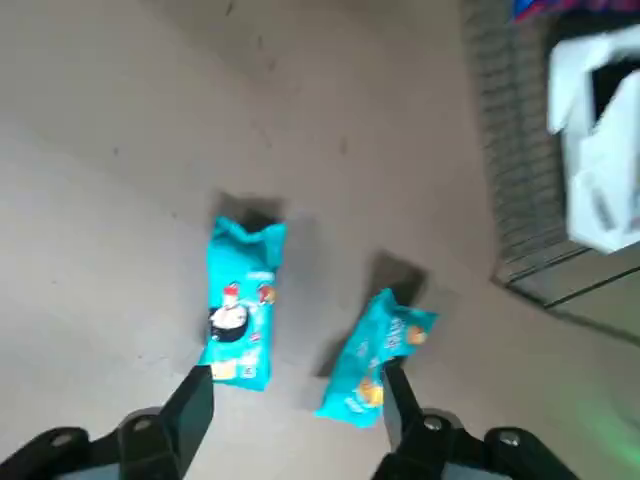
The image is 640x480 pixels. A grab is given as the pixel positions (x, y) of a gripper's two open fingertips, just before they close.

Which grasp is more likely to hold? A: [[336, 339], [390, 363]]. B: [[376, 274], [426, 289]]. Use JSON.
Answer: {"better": "A", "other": "slips"}

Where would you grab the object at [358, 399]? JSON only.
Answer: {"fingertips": [[340, 339], [386, 366]]}

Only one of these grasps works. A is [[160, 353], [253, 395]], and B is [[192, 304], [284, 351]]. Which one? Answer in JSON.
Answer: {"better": "B", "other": "slips"}

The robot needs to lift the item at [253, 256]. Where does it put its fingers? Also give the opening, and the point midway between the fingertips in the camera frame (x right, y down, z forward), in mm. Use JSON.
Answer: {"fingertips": [[196, 300], [284, 304]], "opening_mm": 66, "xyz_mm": [-60, 46, 292]}

